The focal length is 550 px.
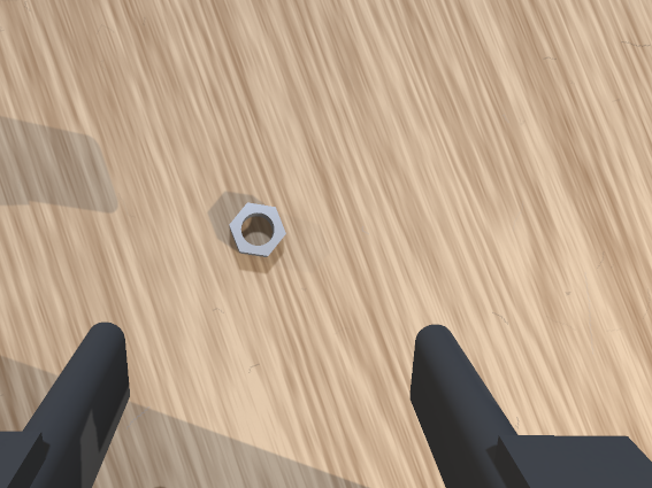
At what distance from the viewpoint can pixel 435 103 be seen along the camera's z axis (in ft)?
0.774

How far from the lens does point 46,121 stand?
207mm

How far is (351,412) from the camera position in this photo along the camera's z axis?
0.719ft

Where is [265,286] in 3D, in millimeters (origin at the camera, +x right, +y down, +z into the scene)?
(-25, 17, 217)

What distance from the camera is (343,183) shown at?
22.6 centimetres

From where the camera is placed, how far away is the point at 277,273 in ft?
0.716

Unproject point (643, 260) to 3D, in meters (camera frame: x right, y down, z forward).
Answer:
(0.133, 0.007, 0.246)

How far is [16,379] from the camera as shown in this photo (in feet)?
0.647

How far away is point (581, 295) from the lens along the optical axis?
0.788ft

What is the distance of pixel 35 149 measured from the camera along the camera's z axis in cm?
20.5

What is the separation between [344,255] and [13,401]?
14.0 cm

